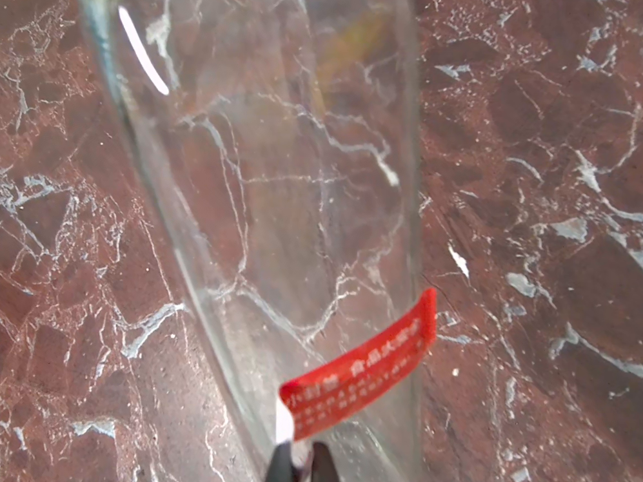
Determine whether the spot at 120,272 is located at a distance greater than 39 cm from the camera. No.
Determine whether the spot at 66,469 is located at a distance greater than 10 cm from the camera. Yes.
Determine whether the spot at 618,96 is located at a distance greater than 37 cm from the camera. No.
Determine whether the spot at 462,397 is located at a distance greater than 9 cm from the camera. Yes.
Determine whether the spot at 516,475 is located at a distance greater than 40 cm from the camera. No.
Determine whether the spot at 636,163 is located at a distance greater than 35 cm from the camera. No.
